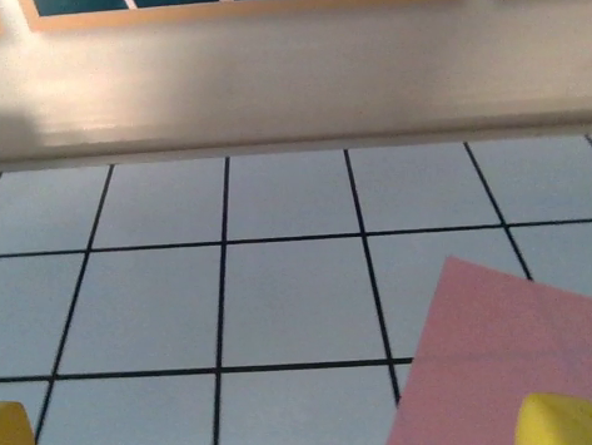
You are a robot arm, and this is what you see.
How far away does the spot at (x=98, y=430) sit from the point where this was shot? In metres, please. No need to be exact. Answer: 0.26 metres
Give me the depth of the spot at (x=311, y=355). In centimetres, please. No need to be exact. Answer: 29 centimetres
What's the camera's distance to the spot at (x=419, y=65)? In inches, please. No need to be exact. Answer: 16 inches
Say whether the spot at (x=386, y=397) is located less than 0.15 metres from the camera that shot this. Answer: No
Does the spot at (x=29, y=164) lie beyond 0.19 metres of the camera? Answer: Yes
